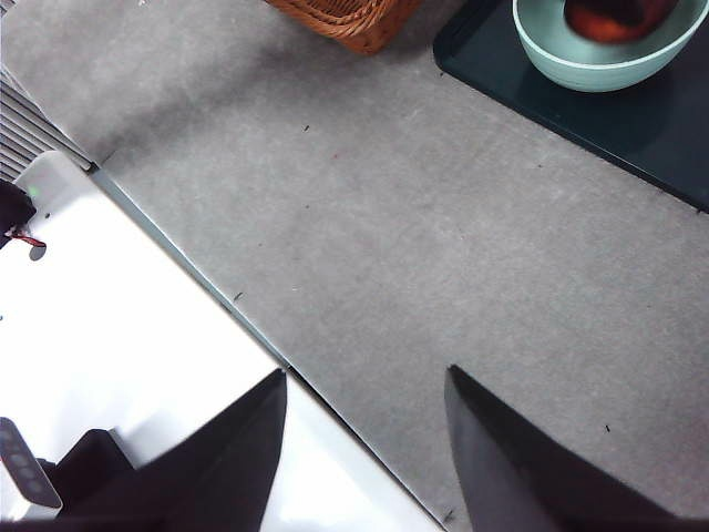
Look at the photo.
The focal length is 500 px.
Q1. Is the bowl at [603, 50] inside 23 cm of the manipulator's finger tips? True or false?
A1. False

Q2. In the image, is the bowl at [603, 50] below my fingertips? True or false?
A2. False

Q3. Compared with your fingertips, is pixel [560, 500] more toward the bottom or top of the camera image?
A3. Bottom

